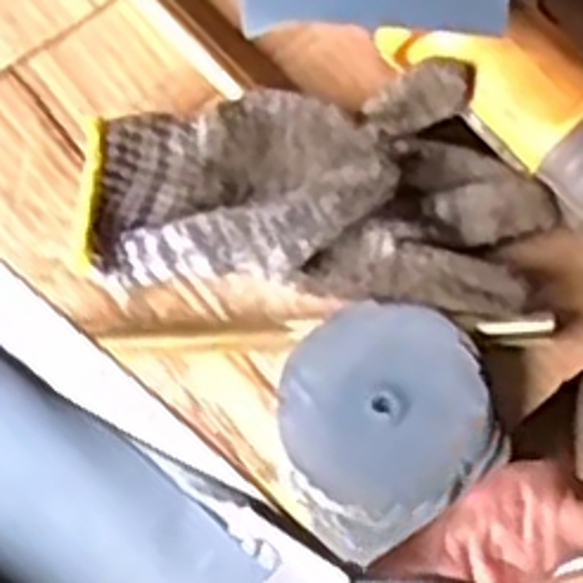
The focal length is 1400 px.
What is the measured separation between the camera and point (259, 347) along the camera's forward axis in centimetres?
65.5

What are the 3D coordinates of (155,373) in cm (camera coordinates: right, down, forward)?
(-6.5, 3.9, 66.8)

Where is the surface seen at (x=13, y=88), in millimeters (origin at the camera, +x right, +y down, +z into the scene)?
(-136, -99, 701)

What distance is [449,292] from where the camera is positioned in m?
0.645

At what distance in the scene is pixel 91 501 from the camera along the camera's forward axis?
0.352 meters

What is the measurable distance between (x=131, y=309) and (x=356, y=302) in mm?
107

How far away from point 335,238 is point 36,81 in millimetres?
176

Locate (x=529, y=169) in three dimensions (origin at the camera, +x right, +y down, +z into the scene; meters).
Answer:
(0.111, -0.057, 0.649)

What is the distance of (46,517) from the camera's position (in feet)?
1.173

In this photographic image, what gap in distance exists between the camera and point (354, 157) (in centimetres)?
65.8

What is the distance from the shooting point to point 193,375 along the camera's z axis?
66.4 centimetres

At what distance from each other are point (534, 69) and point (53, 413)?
0.353m

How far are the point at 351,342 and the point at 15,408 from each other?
302 millimetres

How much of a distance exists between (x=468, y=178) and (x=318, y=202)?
7.6 cm

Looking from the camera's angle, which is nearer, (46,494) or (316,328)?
(46,494)

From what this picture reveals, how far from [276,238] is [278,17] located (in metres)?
0.098

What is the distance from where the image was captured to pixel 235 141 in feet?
2.176

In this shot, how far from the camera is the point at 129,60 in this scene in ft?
2.314

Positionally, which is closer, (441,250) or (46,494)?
(46,494)

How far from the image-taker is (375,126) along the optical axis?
2.173 ft
